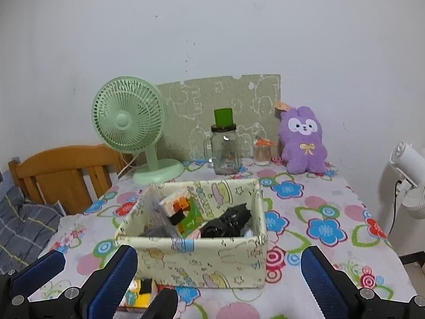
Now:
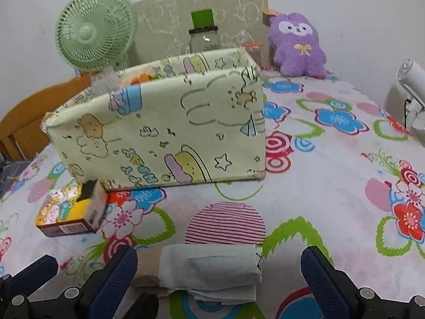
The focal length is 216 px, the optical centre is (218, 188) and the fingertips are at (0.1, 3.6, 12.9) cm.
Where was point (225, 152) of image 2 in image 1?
[241, 275]
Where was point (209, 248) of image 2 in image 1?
out of view
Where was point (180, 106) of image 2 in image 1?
[216, 254]
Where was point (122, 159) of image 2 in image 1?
[173, 272]
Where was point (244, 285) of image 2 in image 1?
out of view
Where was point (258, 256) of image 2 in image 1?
out of view
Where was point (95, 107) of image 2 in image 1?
[161, 245]
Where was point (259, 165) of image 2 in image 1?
[260, 282]
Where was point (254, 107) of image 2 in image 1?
[260, 256]
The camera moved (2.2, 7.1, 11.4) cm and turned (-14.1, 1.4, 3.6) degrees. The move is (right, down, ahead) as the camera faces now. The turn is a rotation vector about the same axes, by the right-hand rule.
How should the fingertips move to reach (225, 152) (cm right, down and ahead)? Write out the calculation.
In image 1: (241, 275)
Lens distortion: too large to triangulate
Depth ≈ 16.6 cm
Right of the camera = (x − centre x) × depth ÷ focal length = (225 − 218) × 16.6 ÷ 216 = 0.5 cm
Down from the camera = (y − centre y) × depth ÷ focal length = (152 − 188) × 16.6 ÷ 216 = -2.8 cm
From the fingertips = (right, down, depth) − fingertips = (0.5, -2.8, 16.6) − (0.1, 3.6, 12.9) = (0.4, -6.4, 3.7) cm
Between the fingers? no
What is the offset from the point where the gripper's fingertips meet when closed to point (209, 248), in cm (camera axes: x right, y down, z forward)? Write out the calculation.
In image 1: out of view, so can't triangulate
Depth ≈ 12.5 cm
Right of the camera = (x − centre x) × depth ÷ focal length = (209 − 218) × 12.5 ÷ 216 = -0.5 cm
Down from the camera = (y − centre y) × depth ÷ focal length = (248 − 188) × 12.5 ÷ 216 = 3.5 cm
From the fingertips = (right, down, depth) − fingertips = (-0.5, 3.5, 12.5) − (0.1, 3.6, 12.9) = (-0.6, -0.1, -0.4) cm
Between the fingers? yes
